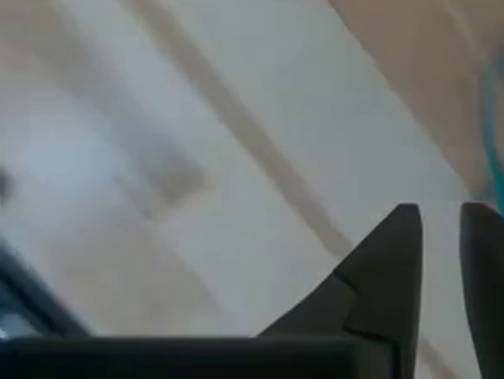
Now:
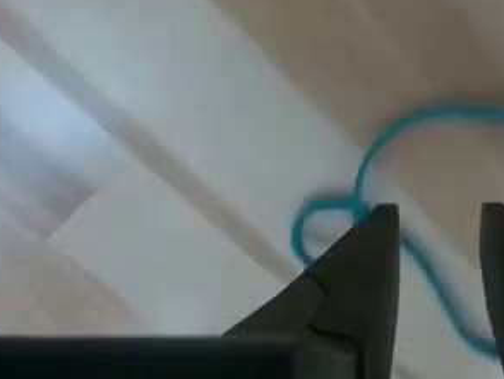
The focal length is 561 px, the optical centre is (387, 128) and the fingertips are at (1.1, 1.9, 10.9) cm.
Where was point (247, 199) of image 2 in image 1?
[341, 203]
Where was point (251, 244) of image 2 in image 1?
[336, 245]
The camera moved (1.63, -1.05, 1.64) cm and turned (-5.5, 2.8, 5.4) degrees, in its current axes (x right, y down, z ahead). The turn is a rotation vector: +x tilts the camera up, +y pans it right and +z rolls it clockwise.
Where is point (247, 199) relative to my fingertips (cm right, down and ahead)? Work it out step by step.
Same point in image 1: (341, 203)
Lens distortion: small
With the camera's turn undone = (341, 203) rotated by (5.5, -2.8, -5.4) degrees = (319, 154)
Shift in x = 319 - 247 = 72 px
Pixels from centre = 319 - 387 = -68 px
Depth = (focal length * move right - pixels from centre * move ahead) / shift = (561 * 1.63 - (-68) * 1.64) / 72 = (914.43 - (-111.52)) / 72 = 1025.95 / 72 = 14.2 cm
Right of the camera = (x - centre x) * depth / focal length = (247 - 387) * 14.2 / 561 = -3.5 cm
Down from the camera = (y - centre y) * depth / focal length = (199 - 128) * 14.2 / 561 = 1.8 cm
Offset = (right, down, depth) - fingertips = (-3.5, 1.8, 14.2) - (1.1, 1.9, 10.9) = (-4.6, -0.1, 3.3) cm
Between the fingers? no
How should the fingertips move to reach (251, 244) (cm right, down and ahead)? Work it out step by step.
Same point in image 1: (336, 245)
Lens distortion: small
With the camera's turn undone = (336, 245) rotated by (5.5, -2.8, -5.4) degrees = (318, 196)
Shift in x = 318 - 251 = 67 px
Pixels from centre = 318 - 387 = -69 px
Depth = (focal length * move right - pixels from centre * move ahead) / shift = (561 * 1.63 - (-69) * 1.64) / 67 = (914.43 - (-113.16)) / 67 = 1027.59 / 67 = 15.3 cm
Right of the camera = (x - centre x) * depth / focal length = (251 - 387) * 15.3 / 561 = -3.7 cm
Down from the camera = (y - centre y) * depth / focal length = (244 - 128) * 15.3 / 561 = 3.2 cm
Offset = (right, down, depth) - fingertips = (-3.7, 3.2, 15.3) - (1.1, 1.9, 10.9) = (-4.8, 1.3, 4.4) cm
Between the fingers? no
